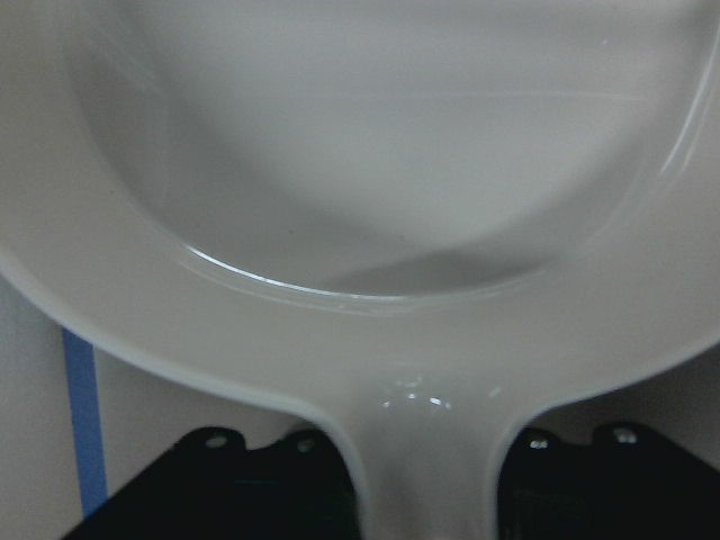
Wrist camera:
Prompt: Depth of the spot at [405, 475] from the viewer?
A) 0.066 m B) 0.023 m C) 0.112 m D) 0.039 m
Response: C

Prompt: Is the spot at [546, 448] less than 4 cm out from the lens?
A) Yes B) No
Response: B

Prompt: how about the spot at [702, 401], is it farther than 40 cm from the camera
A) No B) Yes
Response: A

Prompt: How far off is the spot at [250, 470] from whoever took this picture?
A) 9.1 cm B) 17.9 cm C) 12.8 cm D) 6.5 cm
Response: A

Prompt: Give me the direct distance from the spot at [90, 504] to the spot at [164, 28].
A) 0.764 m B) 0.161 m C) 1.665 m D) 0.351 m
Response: B

